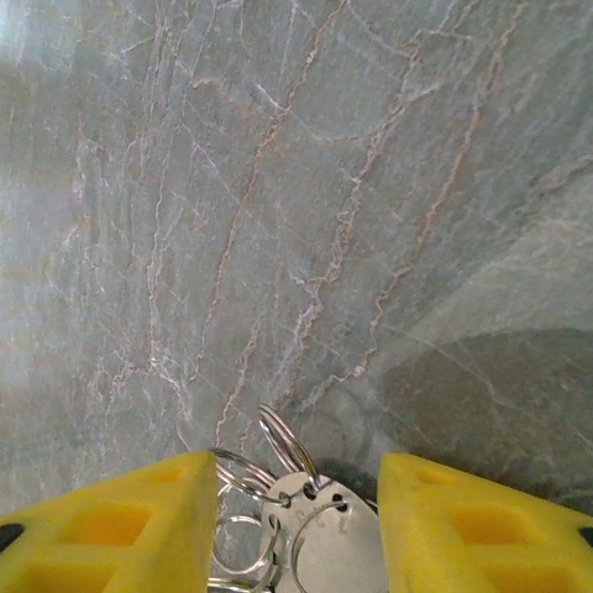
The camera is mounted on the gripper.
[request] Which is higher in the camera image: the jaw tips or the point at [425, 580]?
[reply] the jaw tips
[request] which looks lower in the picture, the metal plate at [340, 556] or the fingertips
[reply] the metal plate at [340, 556]
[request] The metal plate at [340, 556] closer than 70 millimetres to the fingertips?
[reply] yes
